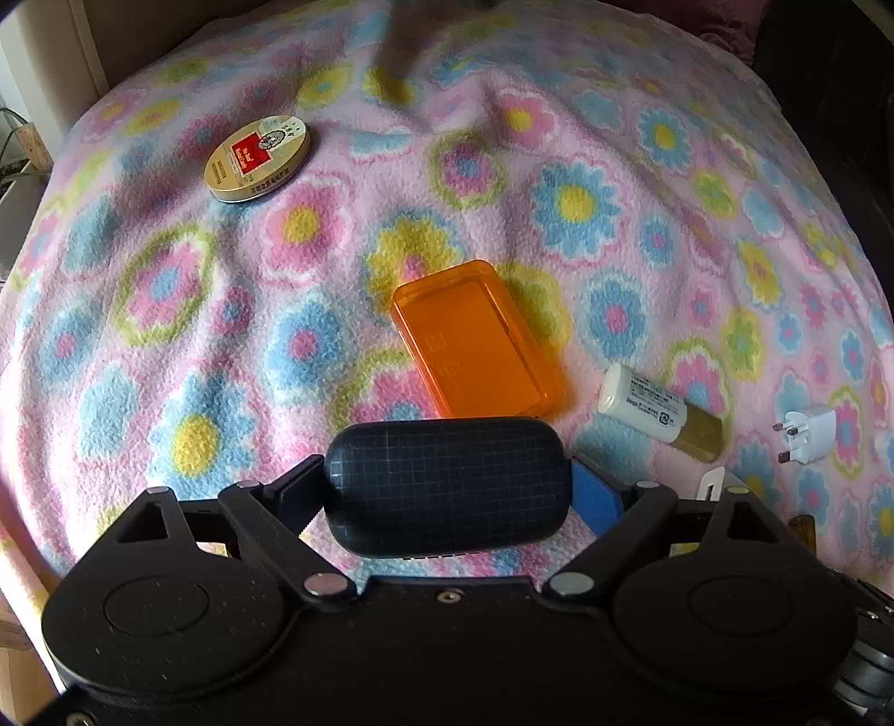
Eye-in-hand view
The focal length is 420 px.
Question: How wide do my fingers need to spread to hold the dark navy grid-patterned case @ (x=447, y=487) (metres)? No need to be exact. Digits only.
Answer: 0.04

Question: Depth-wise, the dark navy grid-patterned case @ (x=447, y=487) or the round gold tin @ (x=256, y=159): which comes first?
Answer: dark navy grid-patterned case

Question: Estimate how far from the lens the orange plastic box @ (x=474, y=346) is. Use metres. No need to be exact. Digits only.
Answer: 0.20

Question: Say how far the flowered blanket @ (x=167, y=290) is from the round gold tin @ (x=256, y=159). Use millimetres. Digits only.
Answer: 95

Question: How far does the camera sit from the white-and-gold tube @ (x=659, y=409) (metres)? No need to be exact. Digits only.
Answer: 0.20

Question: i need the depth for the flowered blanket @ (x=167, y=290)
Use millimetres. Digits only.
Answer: 194

